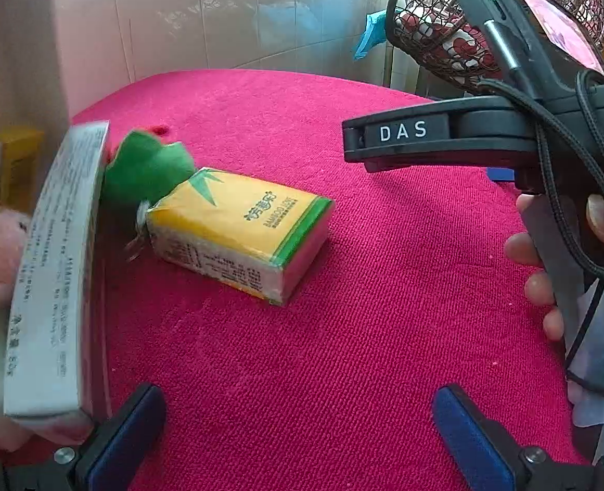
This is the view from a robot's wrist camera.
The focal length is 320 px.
**Question:** the depth at the pink cloth seen at x=329, y=359?
**Answer:** By my estimate, the pink cloth seen at x=329, y=359 is 117 mm from the camera.

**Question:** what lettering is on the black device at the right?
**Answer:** DAS, in white letters

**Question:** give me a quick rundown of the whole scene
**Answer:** A bright pink cloth-covered surface holds a small yellow and green pack, a white box and a green soft-looking item. On the right, a hand is holding a black device with a cable, and two blue-padded gripper fingers show at the bottom. A tiled wall and a wicker-like basket are in the background.

**Question:** Camera-wise, the spot at pixel x=190, y=289 or the spot at pixel x=230, y=351, which is closer?
**Answer:** For the spot at pixel x=190, y=289 versus the spot at pixel x=230, y=351, closer to the camera is the spot at pixel x=230, y=351.

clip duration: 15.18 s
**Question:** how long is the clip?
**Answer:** The clip is 15.18 s long.

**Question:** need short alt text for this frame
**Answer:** A gripper's view of a small yellow pack and a white box on a pink cloth, with a hand holding a black device nearby.

